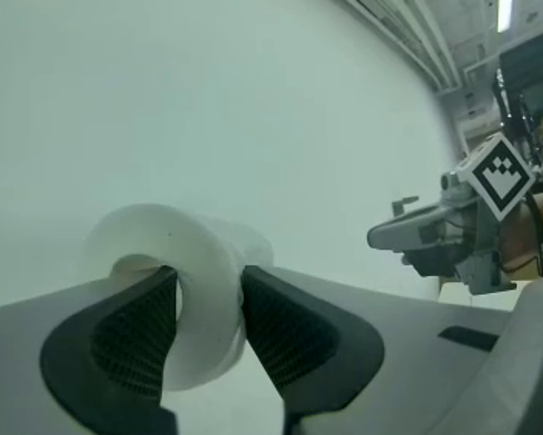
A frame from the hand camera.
Operator: How far off is the surface at 267,222 from whoever took this picture (centimetres)? Answer in JSON.
Robot: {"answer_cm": 55.4}
Operator: How much more depth does the surface at 394,54 have than the surface at 392,119 (centimetres)? Answer in JSON.
Robot: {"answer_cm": 28.8}
Operator: the depth at the surface at 150,39 (centimetres)? Answer in JSON.
Robot: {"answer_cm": 35.0}
Operator: Compare the depth of the surface at 397,2 and the surface at 195,192. Which is farther? Answer in JSON.
Robot: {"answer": "surface at 397,2"}
Operator: Where along the depth axis is the surface at 264,313, counting from the camera (centimetres)? Answer in JSON.
Robot: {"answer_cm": 10.7}
